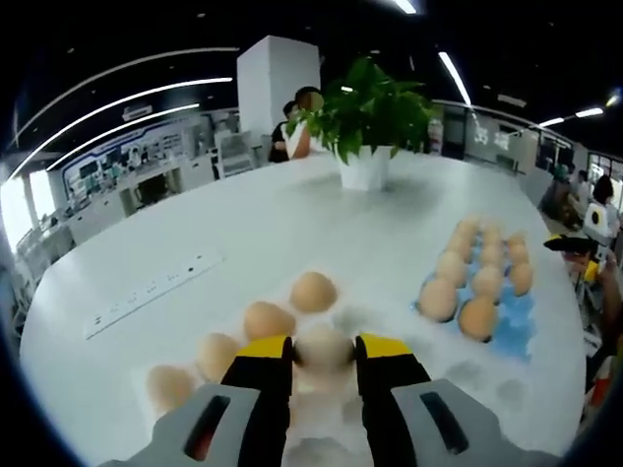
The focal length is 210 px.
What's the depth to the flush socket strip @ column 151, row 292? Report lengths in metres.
about 0.240 metres

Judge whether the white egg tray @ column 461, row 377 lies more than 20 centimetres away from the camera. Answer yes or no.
no

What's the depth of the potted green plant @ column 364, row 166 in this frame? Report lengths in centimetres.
about 51.5 centimetres

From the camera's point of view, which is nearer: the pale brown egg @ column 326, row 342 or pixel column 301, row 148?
the pale brown egg @ column 326, row 342

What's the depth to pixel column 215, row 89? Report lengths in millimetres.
about 3873 millimetres

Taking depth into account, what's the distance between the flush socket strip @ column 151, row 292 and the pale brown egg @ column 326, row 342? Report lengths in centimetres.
about 29.3 centimetres

